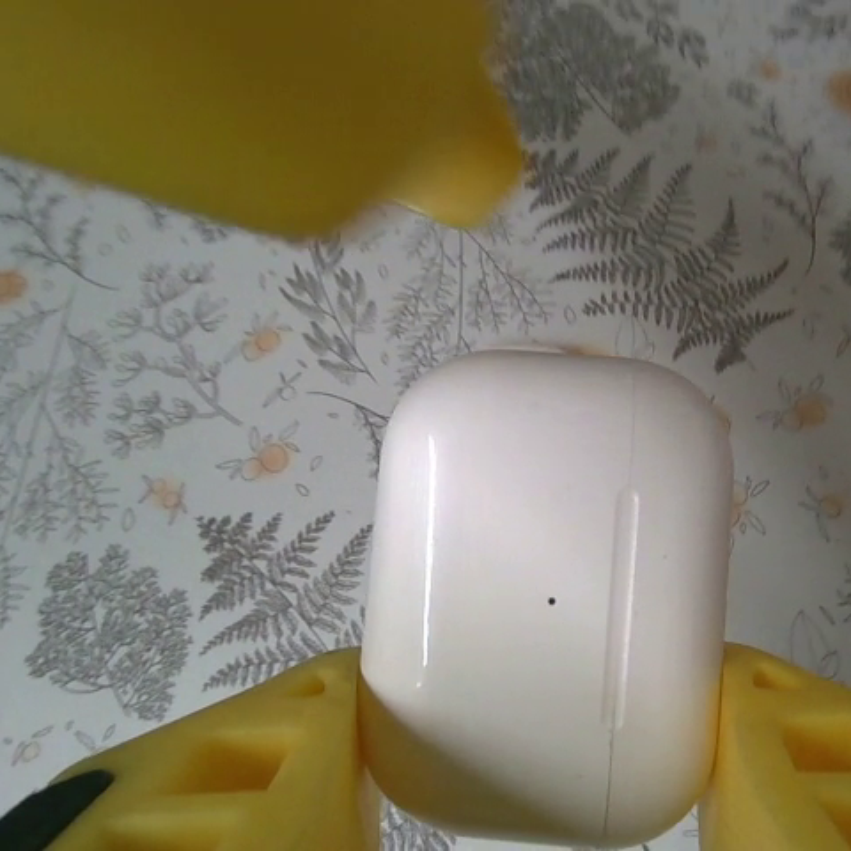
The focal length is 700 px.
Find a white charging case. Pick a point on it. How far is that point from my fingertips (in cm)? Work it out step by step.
Where the fingertips would meet: pixel (535, 688), depth ≈ 9.3 cm
White charging case: pixel (550, 541), depth ≈ 7.8 cm
Ahead = object depth - fingertip depth = 7.8 - 9.3 = -1.5 cm
Right of the fingertips ≈ 0.2 cm
Down from the fingertips ≈ -2.3 cm
Total distance = √(ahead² + right² + down²) = √((-1.5)² + 0.2² + (-2.3)²) = 2.8 cm
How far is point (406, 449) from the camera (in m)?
0.083
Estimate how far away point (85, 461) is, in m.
0.286
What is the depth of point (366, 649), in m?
0.081
